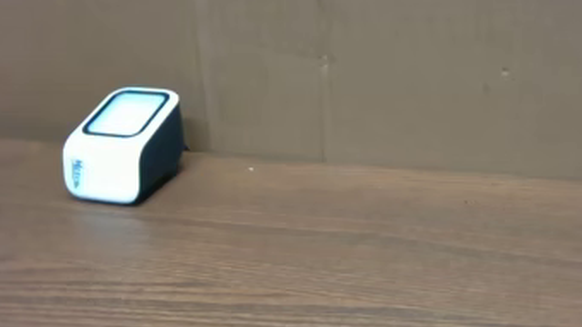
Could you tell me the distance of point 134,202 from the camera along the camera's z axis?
58.2 centimetres

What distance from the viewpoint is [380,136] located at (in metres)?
0.628

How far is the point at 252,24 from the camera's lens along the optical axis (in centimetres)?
62.4

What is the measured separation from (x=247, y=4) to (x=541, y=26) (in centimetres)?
30.8

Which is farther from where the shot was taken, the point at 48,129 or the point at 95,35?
the point at 48,129

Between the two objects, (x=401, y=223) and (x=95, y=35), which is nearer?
(x=401, y=223)

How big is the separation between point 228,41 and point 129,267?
288 millimetres

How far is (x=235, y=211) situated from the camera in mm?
554

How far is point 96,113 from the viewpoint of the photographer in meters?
0.614

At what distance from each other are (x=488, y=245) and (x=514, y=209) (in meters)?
0.077

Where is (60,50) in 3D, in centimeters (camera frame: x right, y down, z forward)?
(-28.7, -14.1, 72.5)

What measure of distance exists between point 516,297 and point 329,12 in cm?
34.5

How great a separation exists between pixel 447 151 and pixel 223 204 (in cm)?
25.3

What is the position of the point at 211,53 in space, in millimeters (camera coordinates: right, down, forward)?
(-90, -126, 655)

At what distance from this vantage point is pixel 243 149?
0.692 meters

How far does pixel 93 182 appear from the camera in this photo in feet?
1.885

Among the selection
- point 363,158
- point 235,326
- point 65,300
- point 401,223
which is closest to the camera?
point 235,326

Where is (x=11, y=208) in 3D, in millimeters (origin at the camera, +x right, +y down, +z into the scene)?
(-285, 46, 590)

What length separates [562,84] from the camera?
544 millimetres

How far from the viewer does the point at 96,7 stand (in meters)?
0.681

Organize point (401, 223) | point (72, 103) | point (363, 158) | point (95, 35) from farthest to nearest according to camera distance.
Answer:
point (72, 103), point (95, 35), point (363, 158), point (401, 223)

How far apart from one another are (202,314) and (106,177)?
0.221m

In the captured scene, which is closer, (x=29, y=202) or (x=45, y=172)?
(x=29, y=202)
